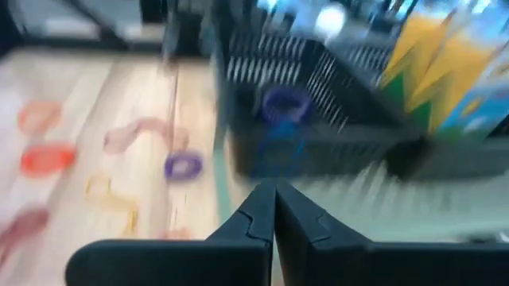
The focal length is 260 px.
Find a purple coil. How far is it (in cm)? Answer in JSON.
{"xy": [283, 95], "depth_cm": 24.1}
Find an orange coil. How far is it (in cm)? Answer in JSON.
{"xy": [46, 158], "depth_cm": 34.7}
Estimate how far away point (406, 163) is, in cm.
17.1
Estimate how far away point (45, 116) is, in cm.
40.8
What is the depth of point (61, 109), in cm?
42.5
